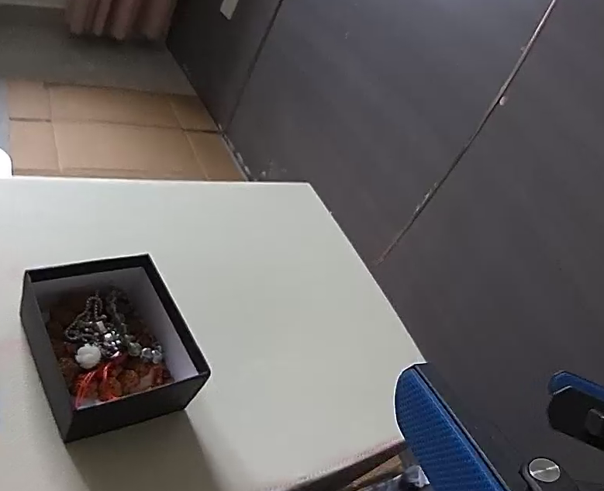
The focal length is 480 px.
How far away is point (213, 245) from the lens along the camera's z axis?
1.628ft

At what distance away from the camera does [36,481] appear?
9.86 inches

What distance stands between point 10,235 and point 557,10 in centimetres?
86.4

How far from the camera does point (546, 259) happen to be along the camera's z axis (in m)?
0.735

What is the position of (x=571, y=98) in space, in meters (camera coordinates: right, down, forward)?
(0.458, -0.227, 0.675)

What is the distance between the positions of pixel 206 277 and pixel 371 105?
0.709 meters

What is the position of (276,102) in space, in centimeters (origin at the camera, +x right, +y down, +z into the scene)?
(-6.3, -39.8, 129.9)

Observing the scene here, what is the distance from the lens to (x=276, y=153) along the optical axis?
130.4 cm

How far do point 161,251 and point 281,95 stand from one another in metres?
0.930

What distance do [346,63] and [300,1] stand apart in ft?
0.913

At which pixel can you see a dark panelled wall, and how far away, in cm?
(537,76), 71.7 cm

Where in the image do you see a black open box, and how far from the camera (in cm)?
(111, 346), 32.1 cm

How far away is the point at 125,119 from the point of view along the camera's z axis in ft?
4.474

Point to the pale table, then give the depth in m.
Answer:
(267, 294), 0.482 m

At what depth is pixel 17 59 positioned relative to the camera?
1328mm

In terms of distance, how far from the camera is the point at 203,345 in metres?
0.402

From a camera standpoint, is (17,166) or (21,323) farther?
(17,166)

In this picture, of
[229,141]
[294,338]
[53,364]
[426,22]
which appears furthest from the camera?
[229,141]

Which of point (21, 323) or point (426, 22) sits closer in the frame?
point (21, 323)

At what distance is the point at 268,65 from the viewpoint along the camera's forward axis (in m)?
1.315
